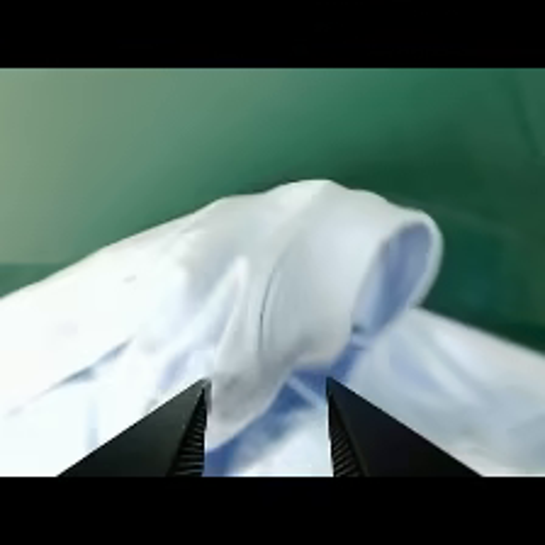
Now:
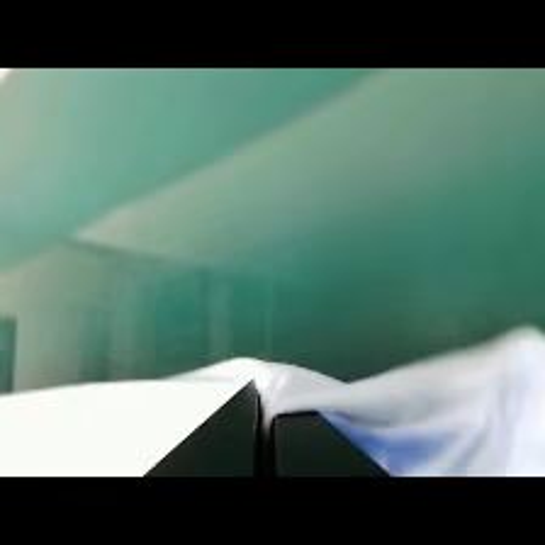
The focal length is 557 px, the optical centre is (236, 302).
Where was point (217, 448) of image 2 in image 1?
on the gripper
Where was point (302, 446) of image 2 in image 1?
on the gripper
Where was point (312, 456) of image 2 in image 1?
on the gripper
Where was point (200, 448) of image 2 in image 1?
on the gripper
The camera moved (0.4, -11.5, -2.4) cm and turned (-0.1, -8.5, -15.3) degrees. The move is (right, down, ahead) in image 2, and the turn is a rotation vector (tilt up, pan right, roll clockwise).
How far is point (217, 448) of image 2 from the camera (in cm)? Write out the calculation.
Same point in image 1: it moves with the camera, so can't triangulate
Estimated depth ≈ 14.0 cm
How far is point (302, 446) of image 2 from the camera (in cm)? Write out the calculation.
Same point in image 1: it moves with the camera, so can't triangulate
Estimated depth ≈ 14.0 cm
